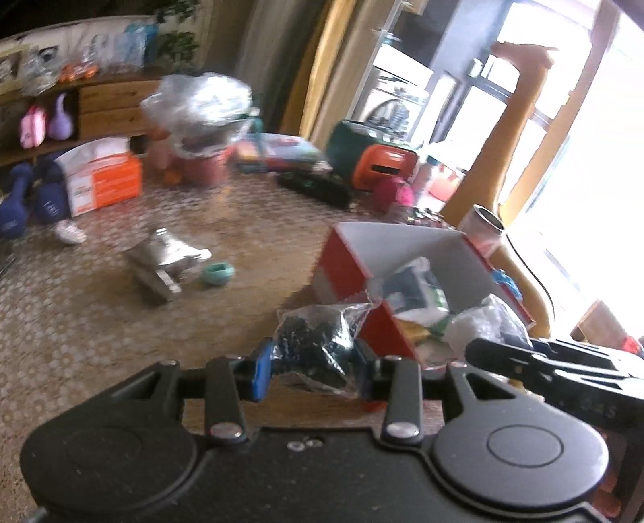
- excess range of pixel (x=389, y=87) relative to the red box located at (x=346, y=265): 129.0 cm
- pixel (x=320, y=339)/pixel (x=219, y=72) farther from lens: pixel (x=219, y=72)
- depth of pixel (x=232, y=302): 35.9 cm
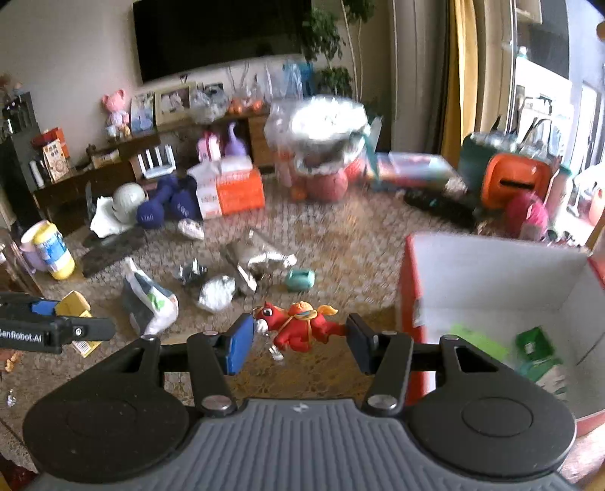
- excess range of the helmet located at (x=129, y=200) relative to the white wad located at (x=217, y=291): 17.8 cm
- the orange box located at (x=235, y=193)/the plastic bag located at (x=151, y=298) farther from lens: the orange box
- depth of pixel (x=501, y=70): 96.5 cm
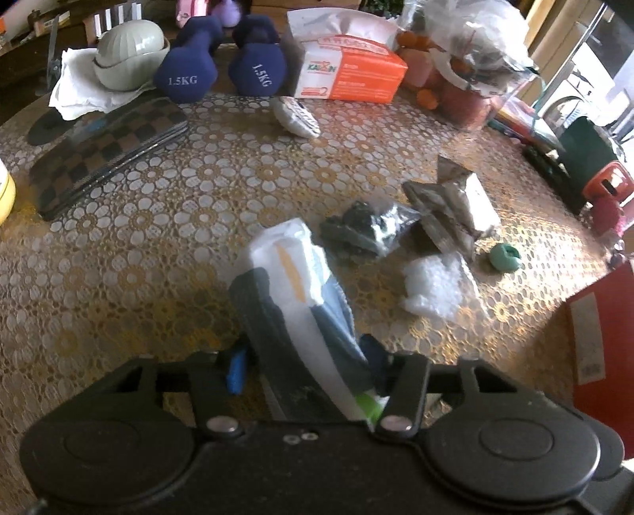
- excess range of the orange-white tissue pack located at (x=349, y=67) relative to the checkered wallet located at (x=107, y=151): 7.9 cm
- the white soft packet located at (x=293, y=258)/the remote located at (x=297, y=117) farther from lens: the remote
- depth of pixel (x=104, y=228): 17.4 cm
